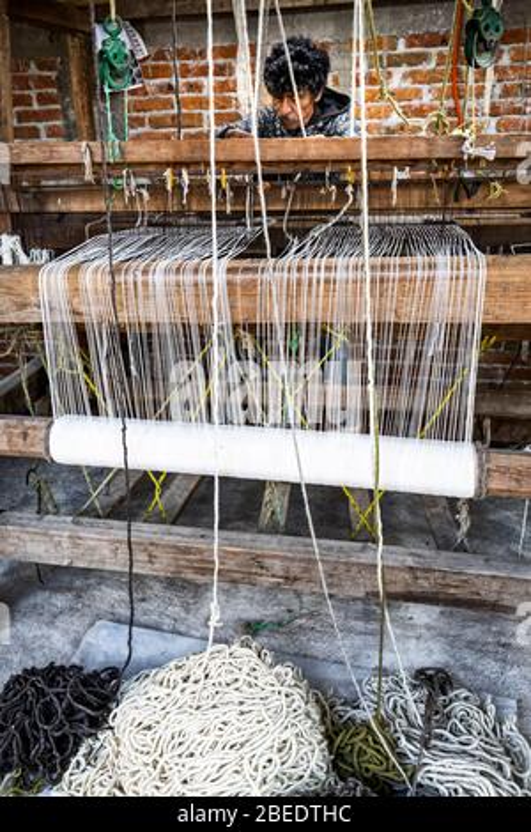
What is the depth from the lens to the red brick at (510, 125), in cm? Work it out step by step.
Opposite edges: (496, 123), (529, 124)
Physical size parallel to the image plane ≈ 15.9 cm
Apparent size = √((529 - 496)² + (124 - 123)²) = 33 px
Focal length ≈ 650 px
Distance = focal length × physical size / apparent size = 650 × 15.9 / 33 = 313.2 cm
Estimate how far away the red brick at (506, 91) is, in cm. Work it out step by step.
Opposite edges: (492, 93), (525, 92)
Physical size parallel to the image plane ≈ 16.0 cm
Apparent size = √((525 - 492)² + (93 - 92)²) = 33 px
Distance = focal length × physical size / apparent size = 650 × 16.0 / 33 = 315.2 cm
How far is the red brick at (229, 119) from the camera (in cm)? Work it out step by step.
Opposite edges: (216, 121), (241, 116)
Physical size parallel to the image plane ≈ 13.6 cm
Apparent size = √((241 - 216)² + (121 - 116)²) = 25 px
Distance = focal length × physical size / apparent size = 650 × 13.6 / 25 = 353.6 cm
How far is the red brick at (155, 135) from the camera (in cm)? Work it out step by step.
Opposite edges: (129, 134), (175, 135)
Physical size parallel to the image plane ≈ 24.6 cm
Apparent size = √((175 - 129)² + (135 - 134)²) = 46 px
Distance = focal length × physical size / apparent size = 650 × 24.6 / 46 = 347.6 cm
